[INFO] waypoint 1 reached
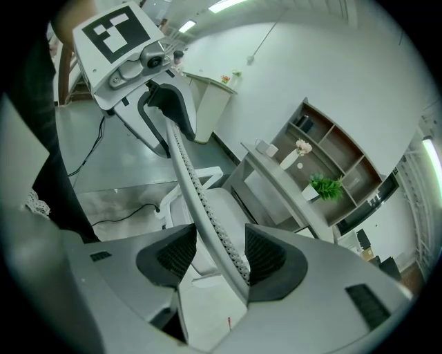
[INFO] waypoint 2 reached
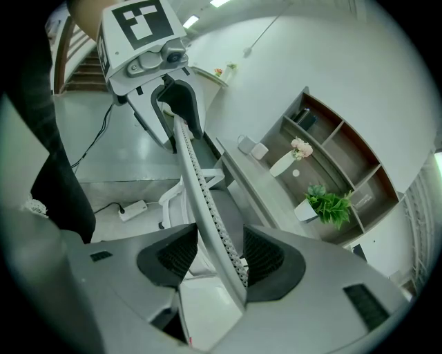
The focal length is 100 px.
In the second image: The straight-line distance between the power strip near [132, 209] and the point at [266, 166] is 1.1m.
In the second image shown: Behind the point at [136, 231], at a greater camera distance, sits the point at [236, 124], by 0.5m.
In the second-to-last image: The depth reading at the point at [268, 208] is 1.0m.
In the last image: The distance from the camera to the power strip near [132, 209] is 0.6m.
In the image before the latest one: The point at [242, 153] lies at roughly 1.3m from the camera.
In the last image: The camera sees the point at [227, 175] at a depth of 0.9m.
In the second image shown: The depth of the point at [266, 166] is 0.7m.
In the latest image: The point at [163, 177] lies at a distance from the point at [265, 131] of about 0.9m.
